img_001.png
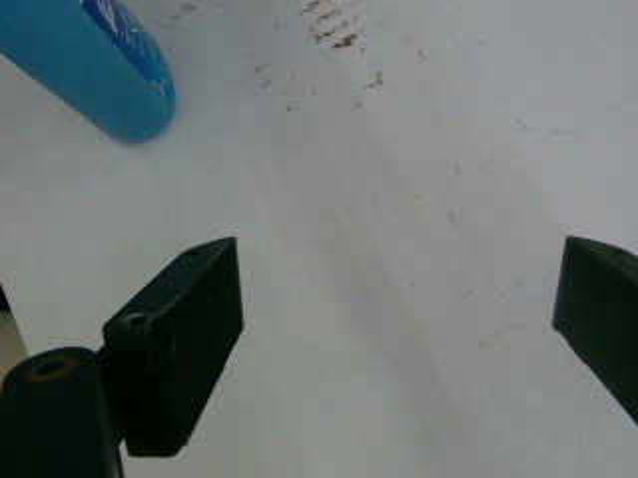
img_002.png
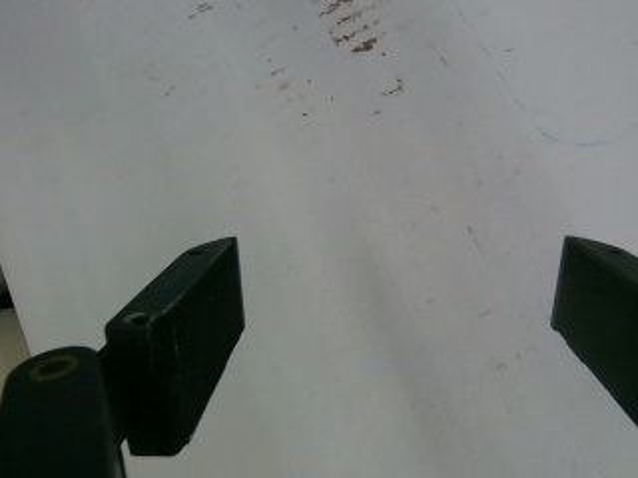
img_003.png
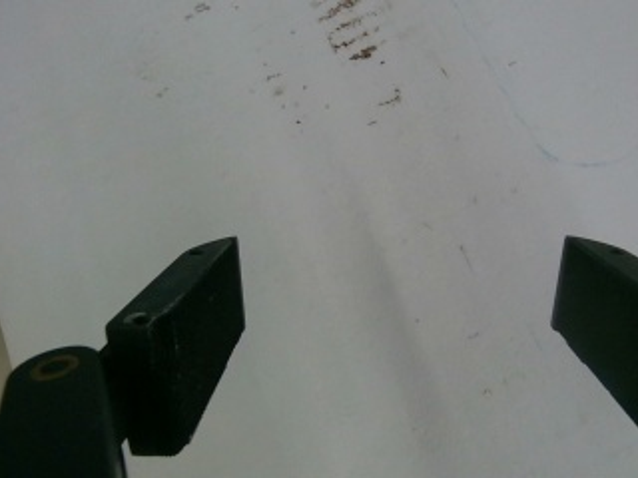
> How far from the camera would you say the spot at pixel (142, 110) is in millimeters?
Roughly 256 mm.
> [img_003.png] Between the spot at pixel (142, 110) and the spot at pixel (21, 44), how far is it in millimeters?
Roughly 91 mm.
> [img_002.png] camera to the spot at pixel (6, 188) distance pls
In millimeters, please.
Roughly 262 mm.
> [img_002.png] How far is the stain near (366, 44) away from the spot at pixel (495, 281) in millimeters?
Roughly 156 mm.
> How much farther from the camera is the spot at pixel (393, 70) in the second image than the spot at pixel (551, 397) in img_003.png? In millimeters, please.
49 mm.
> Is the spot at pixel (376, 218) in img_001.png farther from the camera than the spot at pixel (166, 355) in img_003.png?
Yes.
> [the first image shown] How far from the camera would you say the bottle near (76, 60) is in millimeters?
Roughly 189 mm.
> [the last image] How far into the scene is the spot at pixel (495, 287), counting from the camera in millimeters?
Roughly 213 mm.
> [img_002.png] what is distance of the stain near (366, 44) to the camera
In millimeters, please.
Roughly 254 mm.
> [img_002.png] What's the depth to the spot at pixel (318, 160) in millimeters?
Roughly 243 mm.
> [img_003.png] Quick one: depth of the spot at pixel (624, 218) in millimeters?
Roughly 212 mm.
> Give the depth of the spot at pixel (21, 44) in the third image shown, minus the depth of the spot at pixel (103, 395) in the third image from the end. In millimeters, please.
213 mm.
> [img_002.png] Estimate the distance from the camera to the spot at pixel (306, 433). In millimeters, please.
Roughly 215 mm.
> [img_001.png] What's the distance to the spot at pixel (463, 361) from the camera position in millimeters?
Roughly 220 mm.
